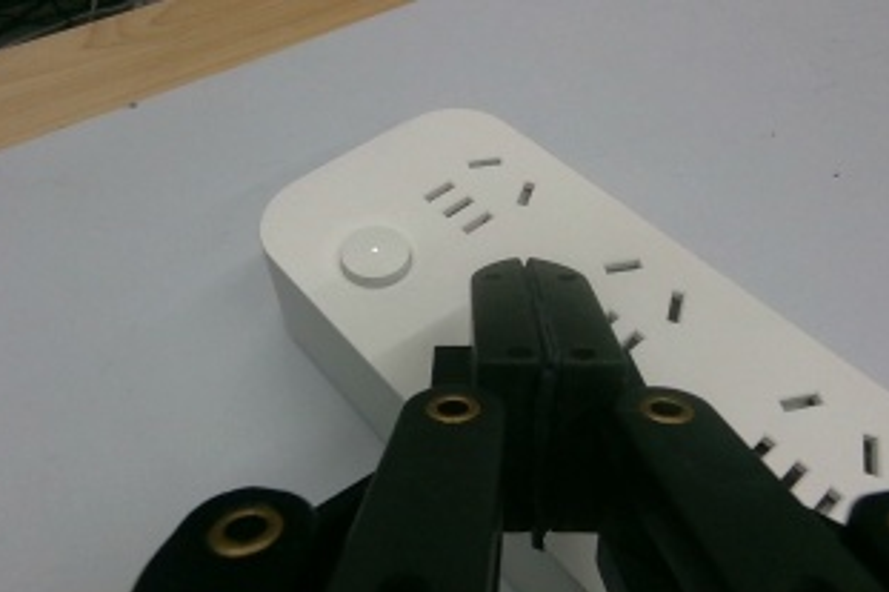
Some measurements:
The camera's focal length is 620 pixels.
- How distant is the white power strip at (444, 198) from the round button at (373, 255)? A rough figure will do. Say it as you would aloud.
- Two centimetres
